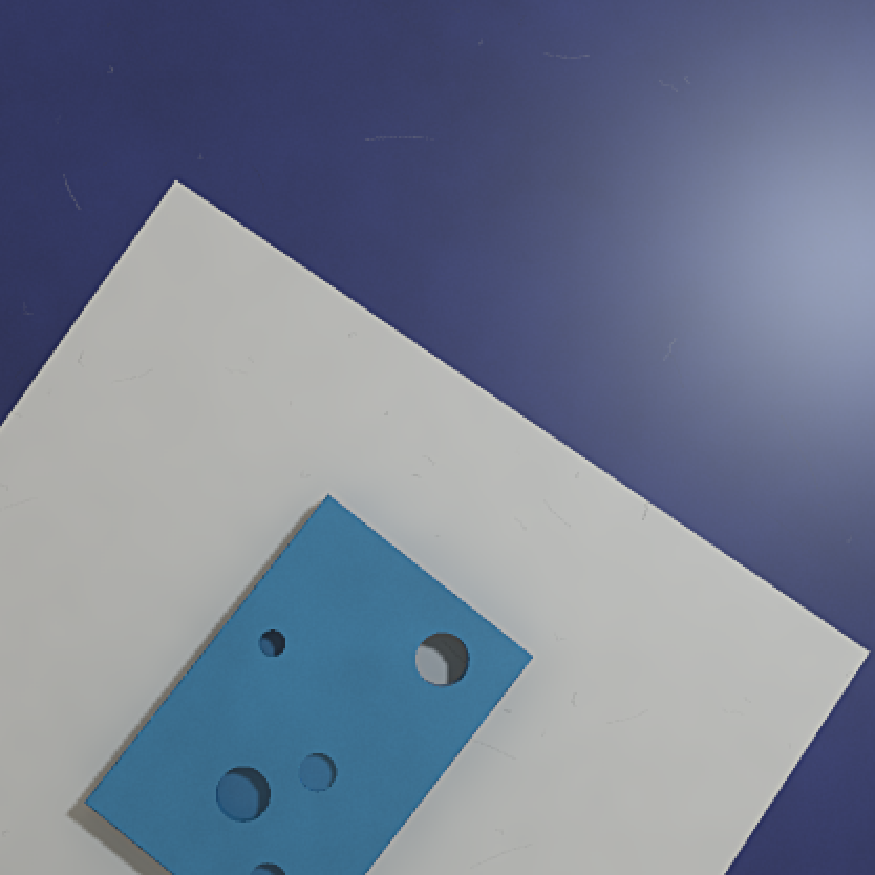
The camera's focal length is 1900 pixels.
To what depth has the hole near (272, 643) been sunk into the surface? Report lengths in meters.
0.008
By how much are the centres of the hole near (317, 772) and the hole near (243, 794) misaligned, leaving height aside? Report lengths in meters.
0.021
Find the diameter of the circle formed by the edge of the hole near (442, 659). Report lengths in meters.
0.015
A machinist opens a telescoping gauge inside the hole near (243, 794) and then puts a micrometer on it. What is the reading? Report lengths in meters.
0.015
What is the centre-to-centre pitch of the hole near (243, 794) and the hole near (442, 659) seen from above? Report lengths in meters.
0.065
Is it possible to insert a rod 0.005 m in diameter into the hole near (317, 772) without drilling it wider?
yes
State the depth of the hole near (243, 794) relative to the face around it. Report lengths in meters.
0.008
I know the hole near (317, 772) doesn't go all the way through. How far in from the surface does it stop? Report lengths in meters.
0.004
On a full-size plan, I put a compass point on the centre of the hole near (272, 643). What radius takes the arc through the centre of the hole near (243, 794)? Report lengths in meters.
0.041
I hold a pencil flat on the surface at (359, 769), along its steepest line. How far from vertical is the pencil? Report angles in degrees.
90
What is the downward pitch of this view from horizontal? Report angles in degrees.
85
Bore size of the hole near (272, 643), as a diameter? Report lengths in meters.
0.007
